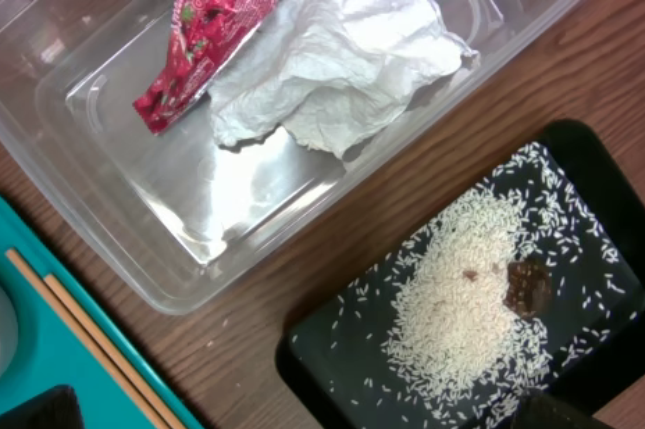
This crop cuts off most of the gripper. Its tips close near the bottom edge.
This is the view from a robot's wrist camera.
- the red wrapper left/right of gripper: Left
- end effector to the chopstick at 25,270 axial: 21.7 centimetres
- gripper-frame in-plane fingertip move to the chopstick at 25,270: 19.7 centimetres left, 7.9 centimetres down
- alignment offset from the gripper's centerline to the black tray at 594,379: 23.3 centimetres right, 16.8 centimetres down
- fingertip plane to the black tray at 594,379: 20.5 centimetres
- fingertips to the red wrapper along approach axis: 24.8 centimetres
